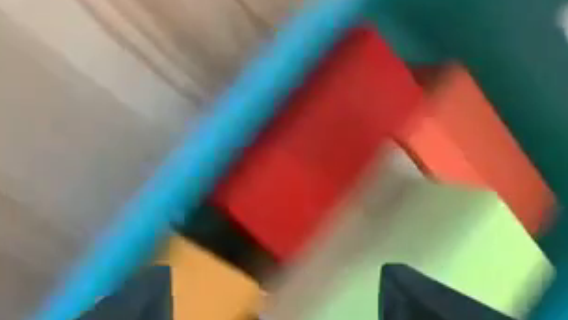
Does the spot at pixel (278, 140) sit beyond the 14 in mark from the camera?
nope
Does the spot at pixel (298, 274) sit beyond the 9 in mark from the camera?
nope
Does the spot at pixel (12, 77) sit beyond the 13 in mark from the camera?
nope
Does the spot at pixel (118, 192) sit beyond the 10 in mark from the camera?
nope
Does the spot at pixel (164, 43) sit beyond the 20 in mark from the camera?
nope
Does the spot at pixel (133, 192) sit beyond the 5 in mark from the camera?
yep
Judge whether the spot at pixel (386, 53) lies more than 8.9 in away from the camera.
nope
